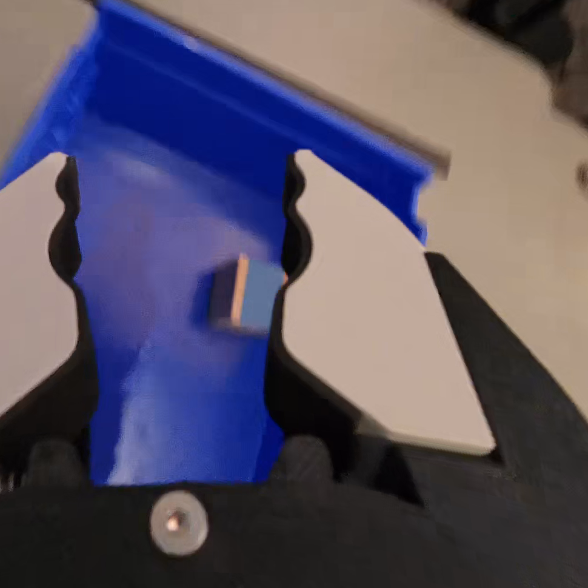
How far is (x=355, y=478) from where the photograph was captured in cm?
7.8

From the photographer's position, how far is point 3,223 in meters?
0.089

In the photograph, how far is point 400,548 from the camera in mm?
59

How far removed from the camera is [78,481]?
5.9 centimetres

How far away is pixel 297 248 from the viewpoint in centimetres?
10.1

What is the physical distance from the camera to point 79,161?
11.32 inches

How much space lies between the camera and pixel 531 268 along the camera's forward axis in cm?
49.4

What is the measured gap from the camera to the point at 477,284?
1.504ft

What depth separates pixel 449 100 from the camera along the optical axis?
1.557 feet

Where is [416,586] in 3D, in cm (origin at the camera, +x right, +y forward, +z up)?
(1.0, 5.7, -2.6)
